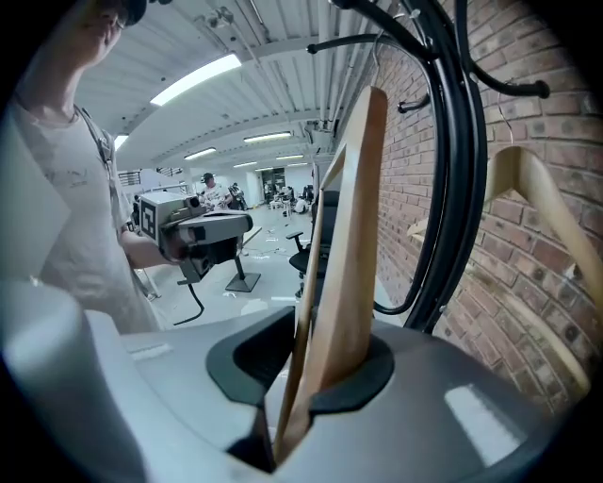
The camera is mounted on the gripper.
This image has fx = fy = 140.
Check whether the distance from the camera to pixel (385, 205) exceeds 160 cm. No.
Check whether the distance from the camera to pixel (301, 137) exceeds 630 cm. No.
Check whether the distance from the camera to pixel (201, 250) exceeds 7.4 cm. Yes.
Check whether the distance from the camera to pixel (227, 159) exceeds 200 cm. Yes.
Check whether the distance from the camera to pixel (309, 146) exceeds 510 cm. No.
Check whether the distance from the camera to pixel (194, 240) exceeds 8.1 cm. Yes.
